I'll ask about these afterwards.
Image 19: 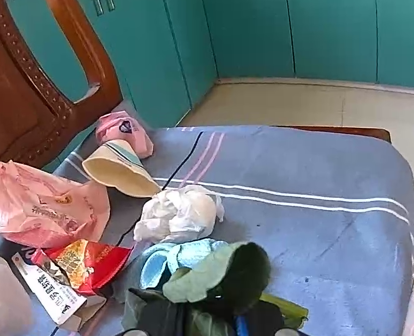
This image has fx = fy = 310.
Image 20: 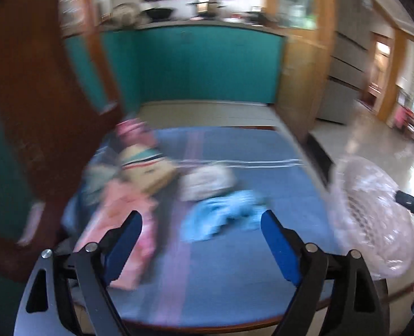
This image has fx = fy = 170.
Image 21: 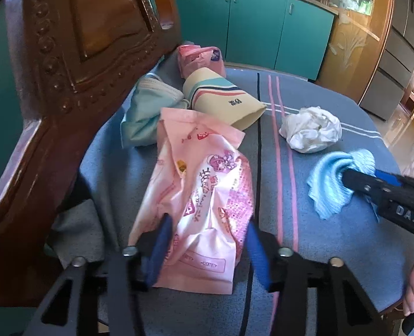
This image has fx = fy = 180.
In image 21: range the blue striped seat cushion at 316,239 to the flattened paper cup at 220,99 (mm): 166
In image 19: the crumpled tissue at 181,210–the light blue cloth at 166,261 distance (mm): 45
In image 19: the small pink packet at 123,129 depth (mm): 399
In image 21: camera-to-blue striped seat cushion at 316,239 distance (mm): 123
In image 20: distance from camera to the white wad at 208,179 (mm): 239
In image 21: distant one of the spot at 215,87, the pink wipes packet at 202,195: spot at 215,87
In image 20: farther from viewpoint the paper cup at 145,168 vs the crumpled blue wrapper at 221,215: paper cup
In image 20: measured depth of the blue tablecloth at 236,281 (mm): 171
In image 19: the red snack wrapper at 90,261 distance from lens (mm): 234
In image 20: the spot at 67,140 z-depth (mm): 190
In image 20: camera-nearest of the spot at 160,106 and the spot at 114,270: spot at 114,270
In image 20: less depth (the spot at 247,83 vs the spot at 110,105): spot at 110,105
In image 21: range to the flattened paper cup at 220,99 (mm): 182
